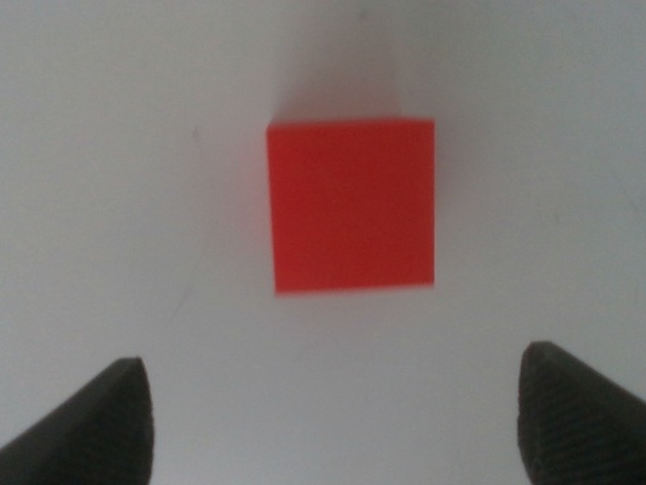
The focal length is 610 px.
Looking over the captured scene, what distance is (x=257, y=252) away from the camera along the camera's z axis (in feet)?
0.739

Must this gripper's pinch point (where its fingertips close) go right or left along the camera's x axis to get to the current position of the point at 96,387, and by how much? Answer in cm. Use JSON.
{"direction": "left", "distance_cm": 4.3}

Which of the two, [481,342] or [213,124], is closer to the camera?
[213,124]

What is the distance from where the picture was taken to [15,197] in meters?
0.216

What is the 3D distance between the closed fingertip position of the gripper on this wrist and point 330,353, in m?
0.117

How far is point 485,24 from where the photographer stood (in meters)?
0.215

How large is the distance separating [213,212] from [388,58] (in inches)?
3.27

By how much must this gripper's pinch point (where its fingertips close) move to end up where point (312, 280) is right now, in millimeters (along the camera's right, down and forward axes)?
(-8, -18, 61)

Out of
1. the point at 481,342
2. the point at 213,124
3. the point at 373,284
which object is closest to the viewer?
the point at 373,284

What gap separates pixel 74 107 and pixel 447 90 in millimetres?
131

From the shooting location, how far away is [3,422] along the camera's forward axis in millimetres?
230

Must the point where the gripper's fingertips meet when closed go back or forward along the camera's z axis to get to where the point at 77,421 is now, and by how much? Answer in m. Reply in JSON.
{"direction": "back", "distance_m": 0.027}

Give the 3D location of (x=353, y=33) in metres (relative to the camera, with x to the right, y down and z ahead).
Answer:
(0.011, -0.073, 0.214)

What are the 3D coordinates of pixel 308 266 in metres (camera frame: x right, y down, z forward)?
(-0.004, 0.007, 0.179)

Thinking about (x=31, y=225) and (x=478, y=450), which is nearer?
(x=31, y=225)

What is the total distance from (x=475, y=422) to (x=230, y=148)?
0.144 m

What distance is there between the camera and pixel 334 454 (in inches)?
9.54

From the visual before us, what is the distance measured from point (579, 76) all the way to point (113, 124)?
0.547 feet

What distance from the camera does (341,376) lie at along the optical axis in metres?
0.237

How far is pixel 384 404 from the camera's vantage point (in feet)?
0.789

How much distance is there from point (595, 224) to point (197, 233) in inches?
5.91

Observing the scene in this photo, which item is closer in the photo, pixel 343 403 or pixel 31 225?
pixel 31 225

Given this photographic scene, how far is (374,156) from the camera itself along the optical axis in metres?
0.174

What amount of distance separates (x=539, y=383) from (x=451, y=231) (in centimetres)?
12.6

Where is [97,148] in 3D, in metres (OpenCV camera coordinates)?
(-0.079, -0.033, 0.215)

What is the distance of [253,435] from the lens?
9.39 inches

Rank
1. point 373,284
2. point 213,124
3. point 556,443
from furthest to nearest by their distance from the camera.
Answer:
point 213,124, point 373,284, point 556,443
